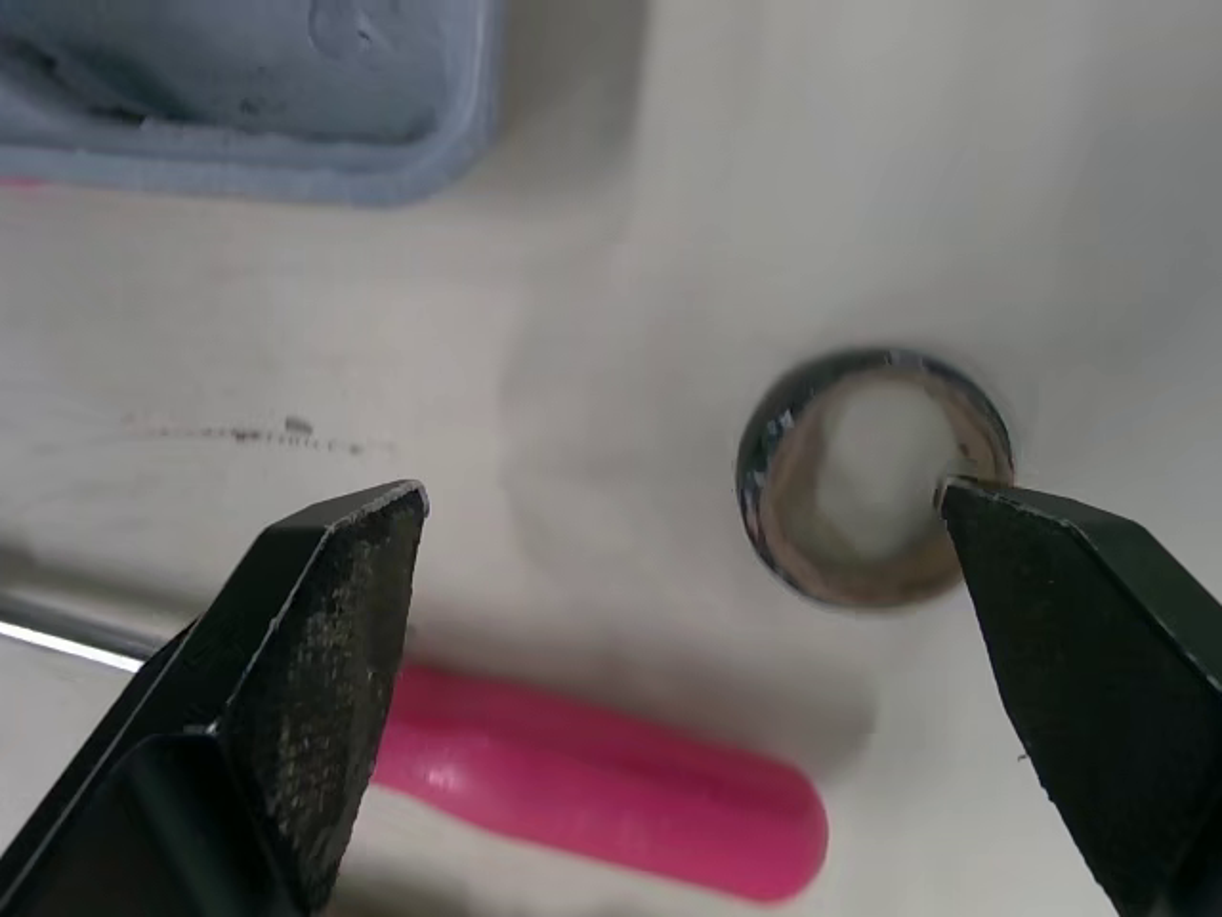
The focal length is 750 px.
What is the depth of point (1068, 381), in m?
0.111
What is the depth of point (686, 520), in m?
0.117
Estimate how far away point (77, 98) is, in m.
0.088
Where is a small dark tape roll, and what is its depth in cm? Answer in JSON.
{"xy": [875, 474], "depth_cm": 11.4}
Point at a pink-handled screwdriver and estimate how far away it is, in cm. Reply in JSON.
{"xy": [592, 810], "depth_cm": 11.5}
